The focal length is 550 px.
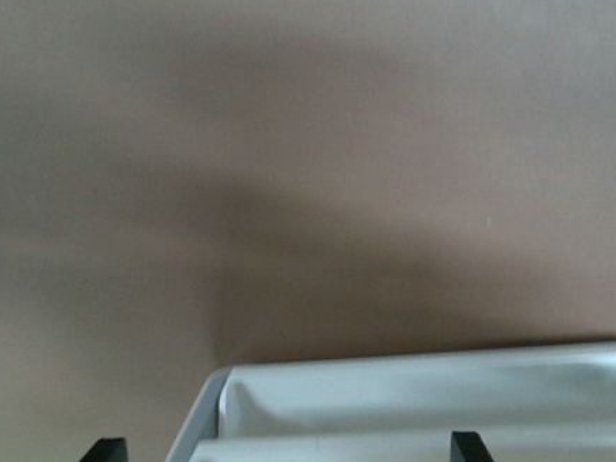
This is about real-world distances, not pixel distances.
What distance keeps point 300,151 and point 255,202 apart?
0.133ft

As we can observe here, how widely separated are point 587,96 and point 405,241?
0.12 meters

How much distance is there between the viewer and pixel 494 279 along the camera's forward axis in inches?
12.43

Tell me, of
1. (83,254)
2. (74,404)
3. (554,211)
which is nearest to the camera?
(554,211)

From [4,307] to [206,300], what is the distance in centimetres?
14.1

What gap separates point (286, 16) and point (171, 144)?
0.10 metres

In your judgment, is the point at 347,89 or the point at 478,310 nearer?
the point at 347,89

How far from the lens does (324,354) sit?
35.1 centimetres

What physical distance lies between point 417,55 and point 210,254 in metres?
0.17

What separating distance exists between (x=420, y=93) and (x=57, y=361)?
0.30 metres

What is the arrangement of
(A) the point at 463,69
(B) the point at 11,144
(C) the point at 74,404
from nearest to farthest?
(A) the point at 463,69 < (B) the point at 11,144 < (C) the point at 74,404

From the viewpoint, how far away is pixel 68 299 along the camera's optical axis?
1.186ft

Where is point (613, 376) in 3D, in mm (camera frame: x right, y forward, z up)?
(171, 296, -81)

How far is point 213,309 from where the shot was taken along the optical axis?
1.148ft

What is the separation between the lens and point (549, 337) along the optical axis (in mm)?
325

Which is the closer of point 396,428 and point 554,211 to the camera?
point 554,211

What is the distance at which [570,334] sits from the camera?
32.2 cm

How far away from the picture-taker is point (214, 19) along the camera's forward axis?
0.28 meters

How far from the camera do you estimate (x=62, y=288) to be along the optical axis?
0.36 m

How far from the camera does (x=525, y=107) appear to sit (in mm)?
276

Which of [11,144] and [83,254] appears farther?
[83,254]

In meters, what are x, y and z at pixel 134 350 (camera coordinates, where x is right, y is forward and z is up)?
(-0.117, 0.371, -0.081)

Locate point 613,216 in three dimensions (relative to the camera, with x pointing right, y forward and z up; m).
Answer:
(0.167, 0.291, 0.008)
